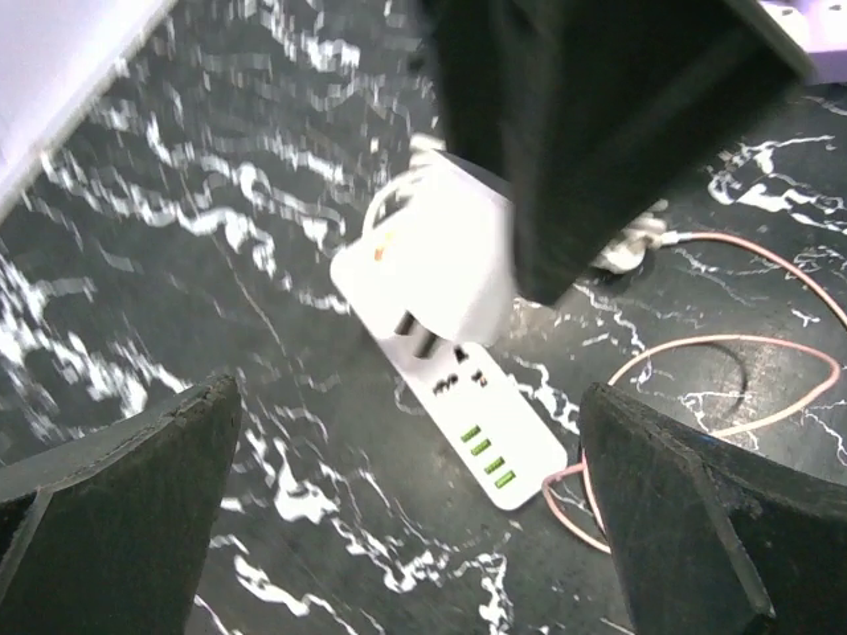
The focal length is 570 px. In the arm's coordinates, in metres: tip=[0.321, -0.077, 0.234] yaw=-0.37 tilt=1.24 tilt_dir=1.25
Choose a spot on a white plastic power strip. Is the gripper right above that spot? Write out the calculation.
White plastic power strip: at (507, 446)
Going straight down, the gripper lands at: (463, 474)
Gap right in the picture ≈ 0.026 m
Gap up in the picture ≈ 0.012 m
Picture right, in the arm's axes = (cos(yaw), sin(yaw)) = (cos(-0.37), sin(-0.37)) = (0.932, -0.362)
Picture up, in the arm's axes = (-sin(yaw), cos(yaw)) = (0.362, 0.932)
Move = gap right * picture right + gap up * picture up = 0.026 * (0.932, -0.362) + 0.012 * (0.362, 0.932) = (0.029, 0.002) m
New position = tip + move = (0.321, -0.077) + (0.029, 0.002) = (0.350, -0.075) m
Length of the move = sqrt(0.029^2 + 0.002^2) = 0.029 m
Lined up (within 0.02 m)? 0.029 >= 0.02, so no
